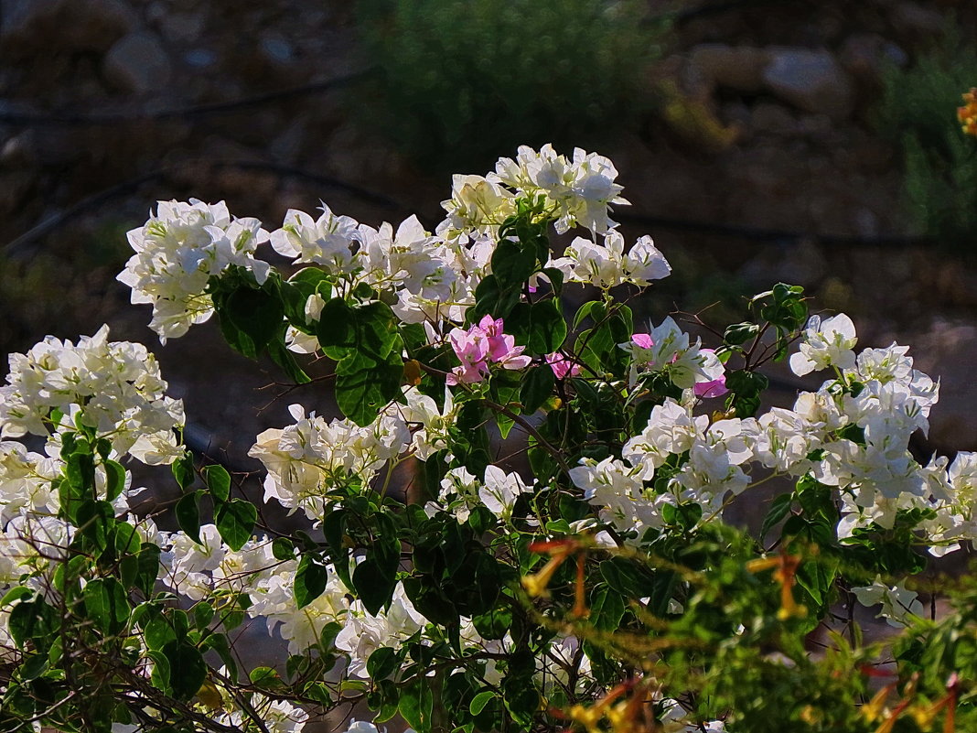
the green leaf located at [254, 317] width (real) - 5 centimeters
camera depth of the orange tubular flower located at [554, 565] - 108 centimeters
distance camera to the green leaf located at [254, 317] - 145 centimeters
